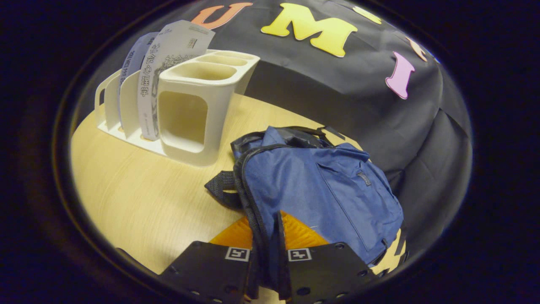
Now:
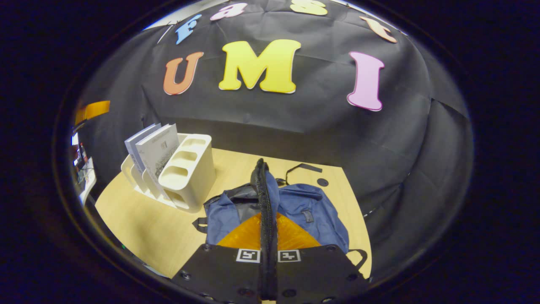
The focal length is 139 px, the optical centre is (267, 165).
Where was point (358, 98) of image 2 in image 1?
[393, 83]
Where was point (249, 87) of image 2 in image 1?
[297, 38]
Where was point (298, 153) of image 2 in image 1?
[323, 114]
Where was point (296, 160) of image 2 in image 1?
[318, 121]
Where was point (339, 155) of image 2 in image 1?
[360, 127]
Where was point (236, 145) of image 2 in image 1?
[256, 91]
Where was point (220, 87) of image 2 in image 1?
[262, 30]
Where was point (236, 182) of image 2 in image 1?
[266, 124]
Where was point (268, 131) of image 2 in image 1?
[304, 82]
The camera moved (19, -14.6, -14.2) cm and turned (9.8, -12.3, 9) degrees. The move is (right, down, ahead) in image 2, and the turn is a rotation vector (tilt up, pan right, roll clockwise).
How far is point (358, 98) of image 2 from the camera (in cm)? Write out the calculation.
Same point in image 1: (393, 83)
Lens distortion: too large to triangulate
Depth by eye ≈ 40.7 cm
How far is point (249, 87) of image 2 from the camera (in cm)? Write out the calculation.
Same point in image 1: (297, 38)
Lens distortion: too large to triangulate
Depth by eye ≈ 52.6 cm
